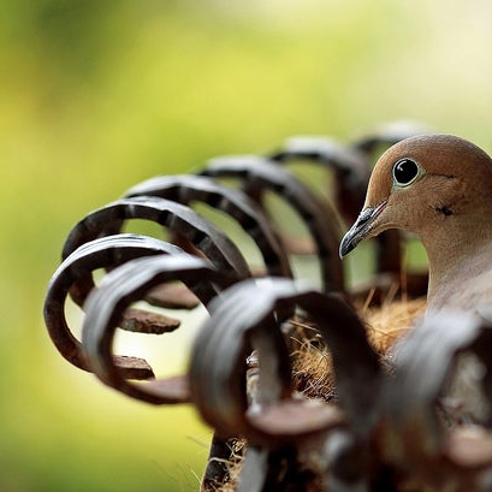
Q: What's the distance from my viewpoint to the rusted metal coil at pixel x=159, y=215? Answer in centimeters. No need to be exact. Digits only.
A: 41
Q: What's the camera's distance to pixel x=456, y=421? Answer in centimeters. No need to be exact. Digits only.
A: 37
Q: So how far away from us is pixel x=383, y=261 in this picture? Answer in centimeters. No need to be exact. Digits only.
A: 58
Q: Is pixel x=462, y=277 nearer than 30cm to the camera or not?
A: no
